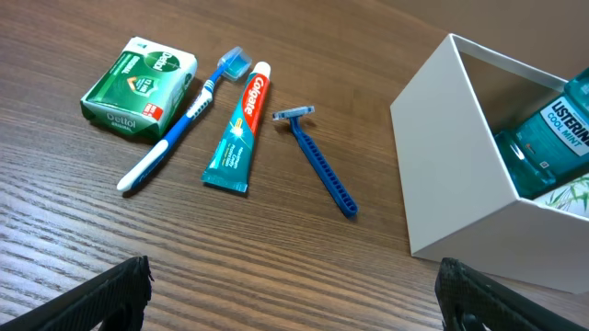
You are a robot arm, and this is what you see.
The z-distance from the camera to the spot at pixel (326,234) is 23.5 cm.
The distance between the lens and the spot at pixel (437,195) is 23.1 cm.
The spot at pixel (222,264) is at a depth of 19.8 cm.
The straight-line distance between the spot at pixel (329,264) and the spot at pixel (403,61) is 34.2 cm.
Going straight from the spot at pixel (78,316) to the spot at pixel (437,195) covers 22.9 cm.
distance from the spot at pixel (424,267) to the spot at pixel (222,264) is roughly 16.4 cm
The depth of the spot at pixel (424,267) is 24.7 cm.
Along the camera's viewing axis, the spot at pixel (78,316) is 6.6 cm out.
